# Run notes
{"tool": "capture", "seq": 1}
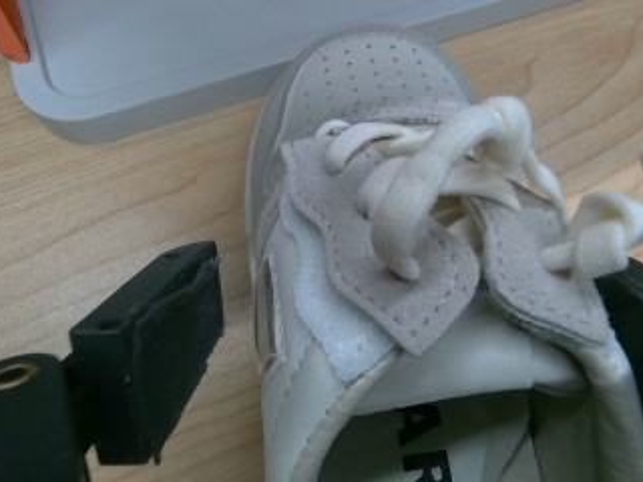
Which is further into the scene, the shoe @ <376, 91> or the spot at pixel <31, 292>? spot at pixel <31, 292>
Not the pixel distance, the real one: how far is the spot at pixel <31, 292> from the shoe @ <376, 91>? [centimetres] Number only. 11.4
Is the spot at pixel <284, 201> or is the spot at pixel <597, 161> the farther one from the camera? spot at pixel <597, 161>
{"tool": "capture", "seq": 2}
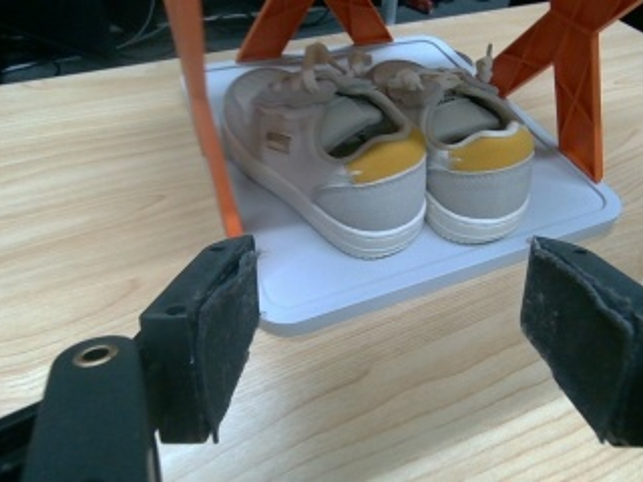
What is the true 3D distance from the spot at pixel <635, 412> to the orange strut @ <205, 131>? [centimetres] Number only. 18.6
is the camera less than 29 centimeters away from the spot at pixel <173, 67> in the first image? Yep
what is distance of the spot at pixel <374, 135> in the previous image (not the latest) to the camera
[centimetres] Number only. 7.3
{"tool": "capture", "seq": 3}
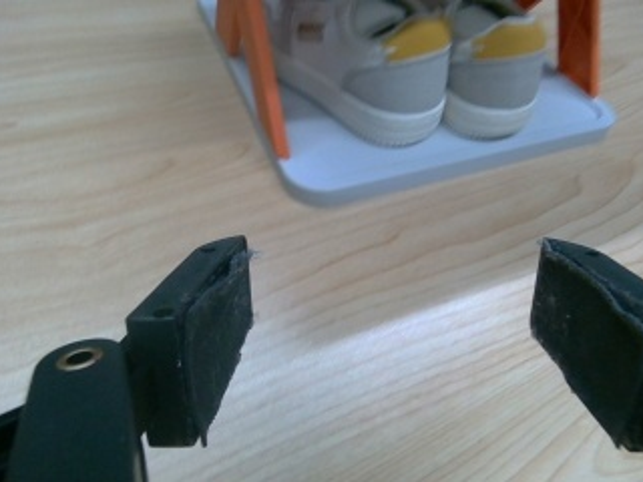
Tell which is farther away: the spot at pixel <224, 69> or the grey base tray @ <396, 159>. spot at pixel <224, 69>
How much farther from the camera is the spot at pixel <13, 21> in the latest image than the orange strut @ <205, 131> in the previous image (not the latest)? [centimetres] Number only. 12.6
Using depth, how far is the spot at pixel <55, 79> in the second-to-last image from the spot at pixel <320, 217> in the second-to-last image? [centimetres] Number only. 28.3
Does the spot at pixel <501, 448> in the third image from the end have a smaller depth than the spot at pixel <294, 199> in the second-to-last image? Yep
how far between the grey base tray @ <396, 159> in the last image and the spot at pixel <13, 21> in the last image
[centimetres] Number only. 30.0
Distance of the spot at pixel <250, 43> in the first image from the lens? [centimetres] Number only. 15.6
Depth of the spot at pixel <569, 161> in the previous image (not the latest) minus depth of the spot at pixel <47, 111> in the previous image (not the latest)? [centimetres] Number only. -4.8
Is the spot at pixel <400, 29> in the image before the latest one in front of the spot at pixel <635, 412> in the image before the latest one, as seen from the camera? Nope
